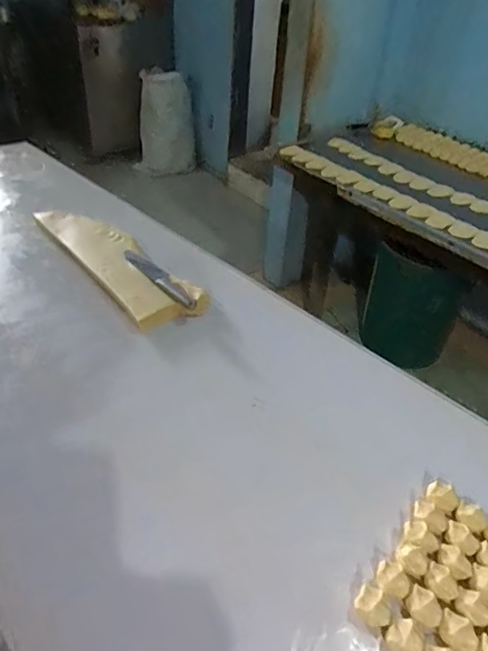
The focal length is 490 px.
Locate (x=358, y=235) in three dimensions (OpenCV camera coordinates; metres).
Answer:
(0.511, -0.404, 2.205)

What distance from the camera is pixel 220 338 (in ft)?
3.477

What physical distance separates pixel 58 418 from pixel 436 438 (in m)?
0.635

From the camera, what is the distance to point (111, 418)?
0.835 m

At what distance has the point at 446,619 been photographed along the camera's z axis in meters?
0.606

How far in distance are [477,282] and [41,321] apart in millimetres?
1693

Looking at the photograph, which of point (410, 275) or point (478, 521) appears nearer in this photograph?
point (478, 521)

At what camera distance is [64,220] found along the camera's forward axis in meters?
1.366

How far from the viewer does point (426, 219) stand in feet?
5.175

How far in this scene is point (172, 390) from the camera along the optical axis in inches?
35.55

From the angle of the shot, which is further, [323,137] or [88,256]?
[323,137]

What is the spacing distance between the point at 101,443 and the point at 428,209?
1264mm

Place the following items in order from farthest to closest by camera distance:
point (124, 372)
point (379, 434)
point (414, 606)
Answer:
point (124, 372)
point (379, 434)
point (414, 606)

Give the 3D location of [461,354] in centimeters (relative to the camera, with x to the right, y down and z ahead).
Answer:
(96.4, 12.8, 218.7)

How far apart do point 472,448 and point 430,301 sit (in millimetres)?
1469

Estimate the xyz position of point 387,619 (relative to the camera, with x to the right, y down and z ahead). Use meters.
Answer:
(0.175, 0.357, 0.599)

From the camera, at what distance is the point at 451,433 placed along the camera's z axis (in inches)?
32.74

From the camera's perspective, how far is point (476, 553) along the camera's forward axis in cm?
68.5

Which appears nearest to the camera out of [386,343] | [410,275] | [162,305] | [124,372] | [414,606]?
[414,606]

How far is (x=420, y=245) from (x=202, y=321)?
4.311 feet

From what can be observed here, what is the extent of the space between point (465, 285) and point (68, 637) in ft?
6.267

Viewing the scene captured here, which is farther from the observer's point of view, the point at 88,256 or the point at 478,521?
the point at 88,256

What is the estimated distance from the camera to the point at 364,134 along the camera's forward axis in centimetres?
222.2
